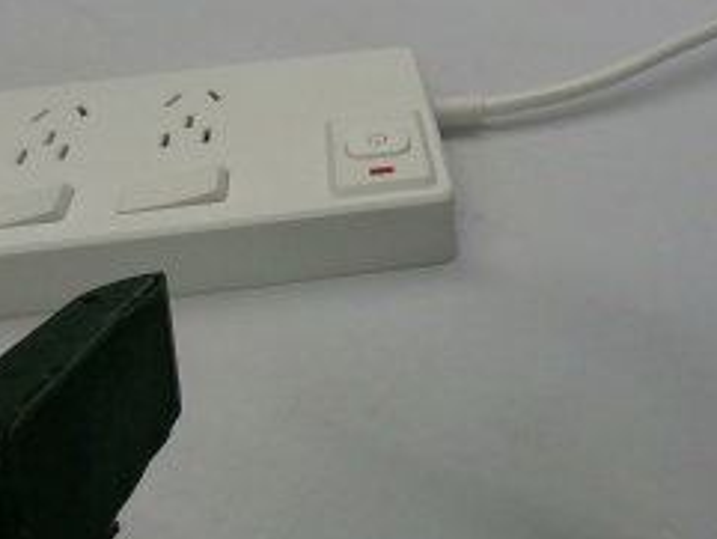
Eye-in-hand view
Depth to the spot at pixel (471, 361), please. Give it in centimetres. 16.2
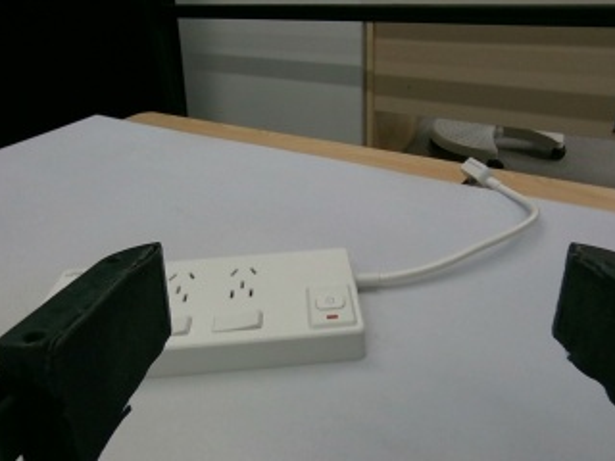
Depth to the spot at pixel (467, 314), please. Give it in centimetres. 28.3
